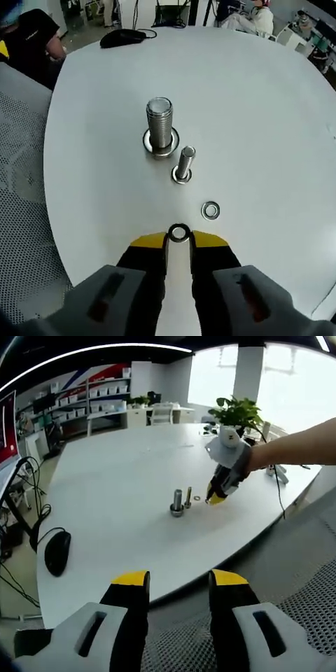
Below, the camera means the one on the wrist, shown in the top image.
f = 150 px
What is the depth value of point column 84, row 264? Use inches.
about 4.8 inches
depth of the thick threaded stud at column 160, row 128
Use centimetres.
about 11.4 centimetres
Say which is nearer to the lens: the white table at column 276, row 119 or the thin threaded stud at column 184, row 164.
the thin threaded stud
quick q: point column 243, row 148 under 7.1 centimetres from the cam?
nope
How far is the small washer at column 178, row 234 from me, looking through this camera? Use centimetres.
about 12.5 centimetres
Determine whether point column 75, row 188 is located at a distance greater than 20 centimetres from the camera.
nope
